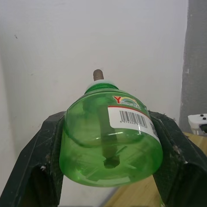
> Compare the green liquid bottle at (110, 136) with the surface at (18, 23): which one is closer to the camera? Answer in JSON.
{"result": "green liquid bottle at (110, 136)"}
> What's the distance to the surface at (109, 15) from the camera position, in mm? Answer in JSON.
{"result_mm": 263}
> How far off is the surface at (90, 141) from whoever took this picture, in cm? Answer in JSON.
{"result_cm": 6.4}
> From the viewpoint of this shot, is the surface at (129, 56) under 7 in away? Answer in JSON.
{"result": false}
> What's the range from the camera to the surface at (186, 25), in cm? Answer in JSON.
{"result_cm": 57.6}
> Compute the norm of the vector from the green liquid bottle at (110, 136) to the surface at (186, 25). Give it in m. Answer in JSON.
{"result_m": 0.639}
